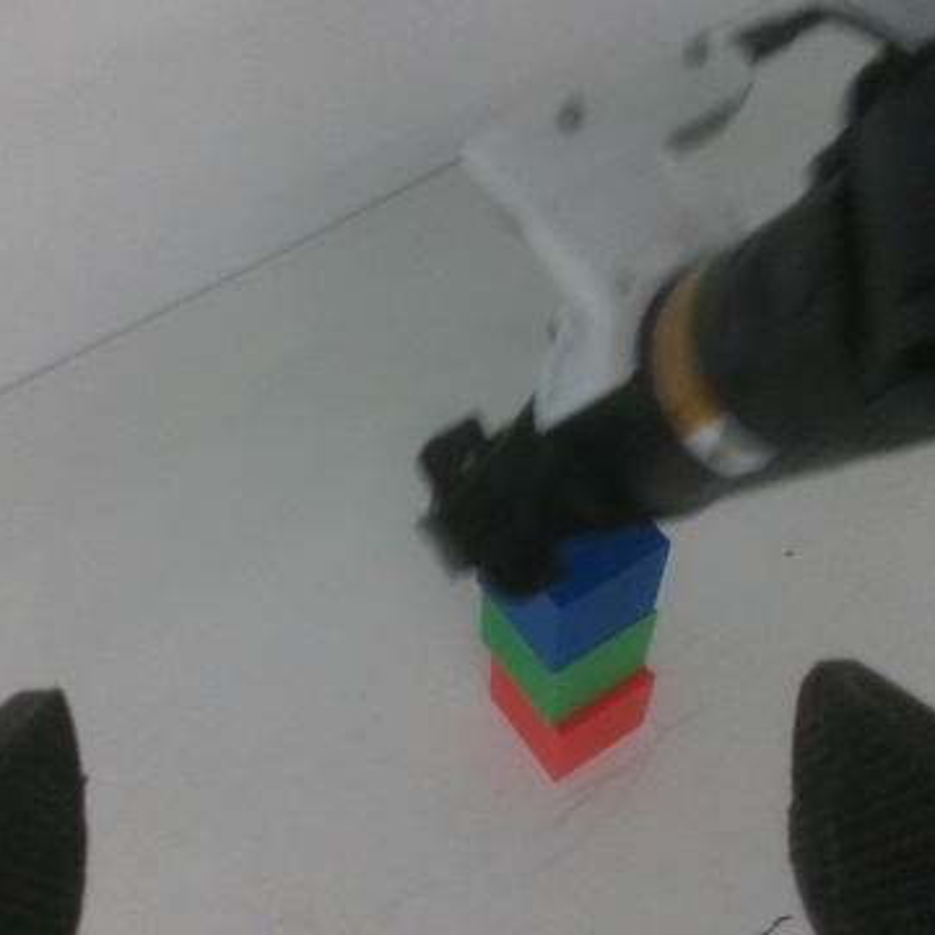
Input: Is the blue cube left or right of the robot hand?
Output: right
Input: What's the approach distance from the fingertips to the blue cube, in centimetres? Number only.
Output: 27.2
